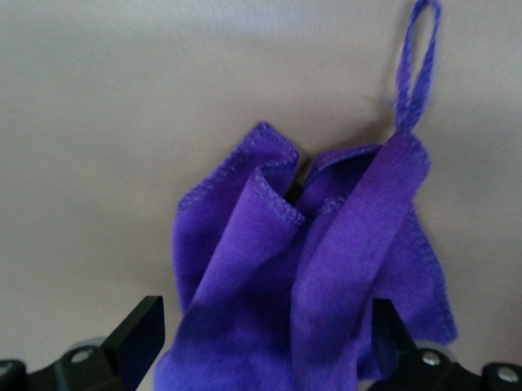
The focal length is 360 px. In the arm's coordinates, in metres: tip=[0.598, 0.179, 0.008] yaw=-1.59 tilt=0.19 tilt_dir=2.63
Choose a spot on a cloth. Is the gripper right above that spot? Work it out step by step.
Cloth: pixel (281, 278)
Where the gripper would land: (271, 305)
Offset right in the picture ≈ 0.007 m
Offset up in the picture ≈ 0.021 m
Picture right, in the arm's axes = (cos(yaw), sin(yaw)) = (cos(-1.59), sin(-1.59)) = (-0.019, -1.000)
Picture up, in the arm's axes = (-sin(yaw), cos(yaw)) = (1.000, -0.019)
Move = offset right · picture right + offset up · picture up = 0.007 · (-0.019, -1.000) + 0.021 · (1.000, -0.019) = (0.021, -0.007) m
New position = tip + move = (0.598, 0.179) + (0.021, -0.007) = (0.619, 0.172) m
Distance to move = √(0.021² + (-0.007)²) = 0.022 m
Lined up (within 0.02 m)? 0.022 ≥ 0.02, so no
